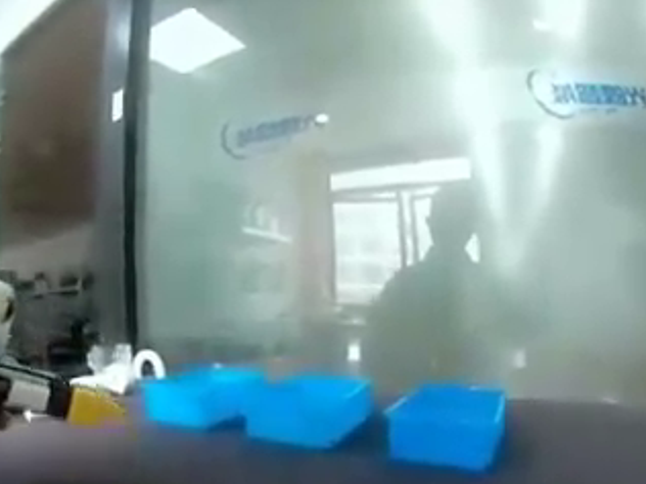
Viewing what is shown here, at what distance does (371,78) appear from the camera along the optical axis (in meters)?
0.796

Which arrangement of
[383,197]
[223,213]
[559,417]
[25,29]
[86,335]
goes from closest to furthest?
1. [559,417]
2. [383,197]
3. [223,213]
4. [86,335]
5. [25,29]

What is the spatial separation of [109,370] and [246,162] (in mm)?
512

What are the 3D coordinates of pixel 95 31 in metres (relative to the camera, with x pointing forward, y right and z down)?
(1.295, -0.744, -0.825)

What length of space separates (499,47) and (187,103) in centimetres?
72.0

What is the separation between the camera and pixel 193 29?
3.327 ft

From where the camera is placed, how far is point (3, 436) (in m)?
0.395

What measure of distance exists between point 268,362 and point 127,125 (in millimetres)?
739

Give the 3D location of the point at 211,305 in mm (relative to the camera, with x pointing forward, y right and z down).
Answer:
(925, -245, 139)

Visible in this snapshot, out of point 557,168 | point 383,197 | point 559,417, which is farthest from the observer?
point 383,197

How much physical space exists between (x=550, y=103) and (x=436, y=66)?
0.214 meters

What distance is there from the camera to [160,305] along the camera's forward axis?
99.4cm

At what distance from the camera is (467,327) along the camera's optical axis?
2.298ft

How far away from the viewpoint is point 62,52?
1370mm

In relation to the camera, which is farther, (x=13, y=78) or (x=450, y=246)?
(x=13, y=78)

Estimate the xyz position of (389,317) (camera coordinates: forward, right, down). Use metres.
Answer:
(0.757, 0.120, 0.129)

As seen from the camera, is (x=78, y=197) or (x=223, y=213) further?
(x=78, y=197)

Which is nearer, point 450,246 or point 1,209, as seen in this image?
point 450,246

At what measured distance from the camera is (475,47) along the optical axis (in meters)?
0.714

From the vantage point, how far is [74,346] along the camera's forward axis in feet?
4.117

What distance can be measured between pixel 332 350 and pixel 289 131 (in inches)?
17.38

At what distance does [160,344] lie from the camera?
98.2 centimetres

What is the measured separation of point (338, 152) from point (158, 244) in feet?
1.645
